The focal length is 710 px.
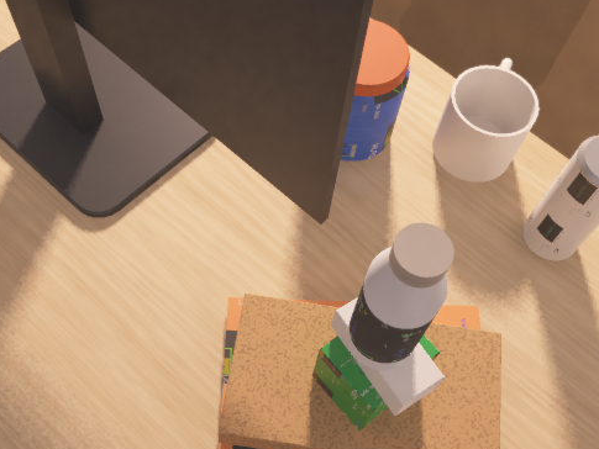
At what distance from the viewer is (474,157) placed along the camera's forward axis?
66.4 cm

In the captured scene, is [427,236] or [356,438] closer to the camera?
[427,236]

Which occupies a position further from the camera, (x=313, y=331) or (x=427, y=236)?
(x=313, y=331)

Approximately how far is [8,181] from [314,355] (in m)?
0.337

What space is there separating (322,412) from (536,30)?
0.751 m

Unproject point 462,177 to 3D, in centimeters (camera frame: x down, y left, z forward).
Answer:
(-4.7, -16.0, 69.5)

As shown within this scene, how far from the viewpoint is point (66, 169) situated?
2.175ft

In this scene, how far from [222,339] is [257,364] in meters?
0.073

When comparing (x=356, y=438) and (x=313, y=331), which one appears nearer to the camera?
(x=356, y=438)

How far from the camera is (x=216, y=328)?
1.996 feet

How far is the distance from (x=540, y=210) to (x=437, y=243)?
1.043ft

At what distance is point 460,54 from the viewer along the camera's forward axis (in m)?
1.190

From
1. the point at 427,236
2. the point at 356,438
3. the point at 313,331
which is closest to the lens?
the point at 427,236

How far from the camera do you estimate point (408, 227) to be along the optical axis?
1.150ft

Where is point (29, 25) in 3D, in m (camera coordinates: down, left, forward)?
(-0.161, 0.219, 0.583)

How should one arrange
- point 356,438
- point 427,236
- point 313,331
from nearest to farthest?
1. point 427,236
2. point 356,438
3. point 313,331

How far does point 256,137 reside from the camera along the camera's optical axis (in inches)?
19.23

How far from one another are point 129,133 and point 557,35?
66.2cm

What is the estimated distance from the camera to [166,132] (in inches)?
27.17

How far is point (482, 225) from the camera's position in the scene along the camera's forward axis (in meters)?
0.675

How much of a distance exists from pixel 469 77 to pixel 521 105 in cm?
5.8

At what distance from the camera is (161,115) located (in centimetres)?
70.0

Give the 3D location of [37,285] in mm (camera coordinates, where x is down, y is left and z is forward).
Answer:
(53, 227, 617)
